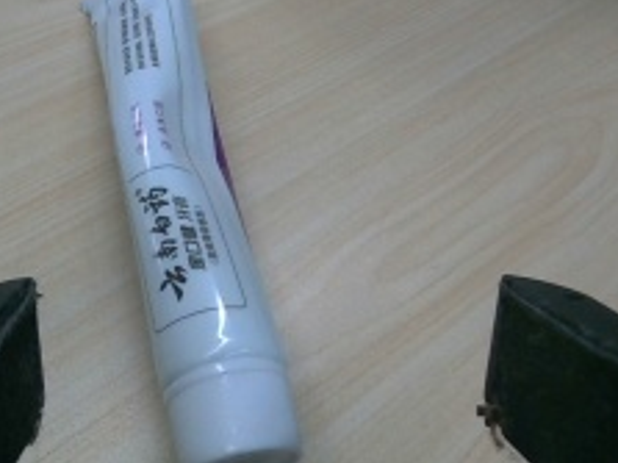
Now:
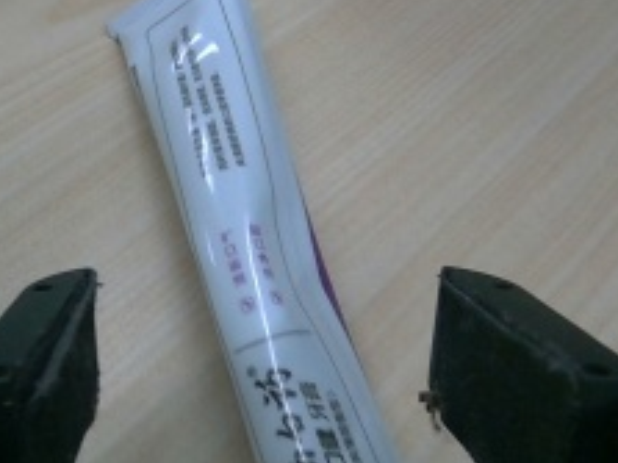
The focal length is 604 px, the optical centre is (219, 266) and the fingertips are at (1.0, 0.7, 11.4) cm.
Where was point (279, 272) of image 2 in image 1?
[175, 135]
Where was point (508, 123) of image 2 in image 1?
[407, 85]
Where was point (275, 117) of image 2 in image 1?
[194, 47]
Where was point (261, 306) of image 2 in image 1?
[152, 148]
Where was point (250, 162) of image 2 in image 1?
[164, 66]
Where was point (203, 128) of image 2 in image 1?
[132, 46]
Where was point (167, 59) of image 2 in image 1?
[117, 12]
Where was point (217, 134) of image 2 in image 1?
[142, 48]
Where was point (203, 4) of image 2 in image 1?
out of view
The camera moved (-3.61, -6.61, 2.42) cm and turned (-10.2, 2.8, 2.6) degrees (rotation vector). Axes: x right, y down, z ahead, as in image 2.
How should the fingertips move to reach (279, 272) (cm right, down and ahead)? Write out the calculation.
Same point in image 1: (175, 135)
Lens distortion: small
With the camera's turn undone = (175, 135) rotated by (10.2, -2.8, -2.6) degrees = (133, 19)
Parallax in y = 19 - 272 = -253 px
Pixels from centre = 19 - 266 = -247 px
Depth = (focal length · move down - pixels from centre · move ahead) / parallax = (604 · (-6.61) - (-247) · 2.42) / (-253) = (-3992.44 - (-597.74)) / (-253) = -3394.7 / (-253) = 13.4 cm
Right of the camera = (x - centre x) · depth / focal length = (279 - 219) · 13.4 / 604 = 1.3 cm
Down from the camera = (y - centre y) · depth / focal length = (272 - 266) · 13.4 / 604 = 0.1 cm
From the fingertips = (right, down, depth) - fingertips = (1.3, 0.1, 13.4) - (1.0, 0.7, 11.4) = (0.3, -0.6, 2.0) cm
Is that point where the fingertips would close? no
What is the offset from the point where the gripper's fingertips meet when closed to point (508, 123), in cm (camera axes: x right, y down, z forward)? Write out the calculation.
Same point in image 1: (407, 85)
Lens distortion: small
With the camera's turn undone = (407, 85) rotated by (10.2, -2.8, -2.6) degrees = (376, -45)
Parallax in y = -45 - 123 = -168 px
Pixels from centre = -45 - 266 = -311 px
Depth = (focal length · move down - pixels from centre · move ahead) / parallax = (604 · (-6.61) - (-311) · 2.42) / (-168) = (-3992.44 - (-752.62)) / (-168) = -3239.82 / (-168) = 19.3 cm
Right of the camera = (x - centre x) · depth / focal length = (508 - 219) · 19.3 / 604 = 9.2 cm
Down from the camera = (y - centre y) · depth / focal length = (123 - 266) · 19.3 / 604 = -4.6 cm
From the fingertips = (right, down, depth) - fingertips = (9.2, -4.6, 19.3) - (1.0, 0.7, 11.4) = (8.2, -5.3, 7.9) cm
Is that point where the fingertips would close? no
